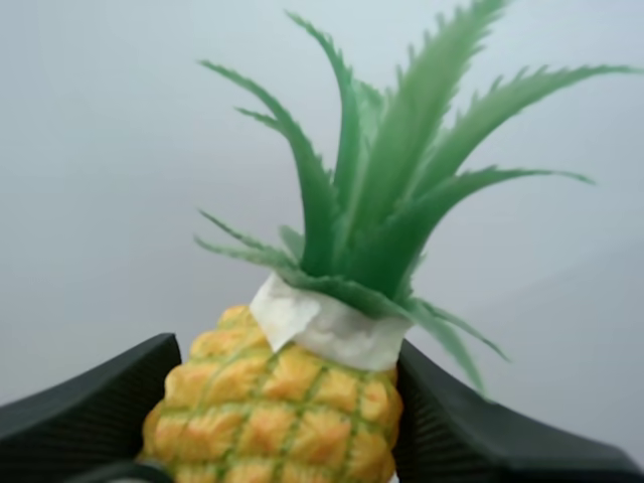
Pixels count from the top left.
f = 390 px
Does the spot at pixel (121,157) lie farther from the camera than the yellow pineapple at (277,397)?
yes
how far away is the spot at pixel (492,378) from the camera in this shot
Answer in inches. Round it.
12 in
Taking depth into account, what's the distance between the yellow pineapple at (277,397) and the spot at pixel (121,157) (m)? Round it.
0.29 m
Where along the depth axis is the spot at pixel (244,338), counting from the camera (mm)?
86 mm
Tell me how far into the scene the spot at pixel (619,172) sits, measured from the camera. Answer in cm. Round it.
27 cm
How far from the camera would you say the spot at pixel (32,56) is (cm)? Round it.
31 cm
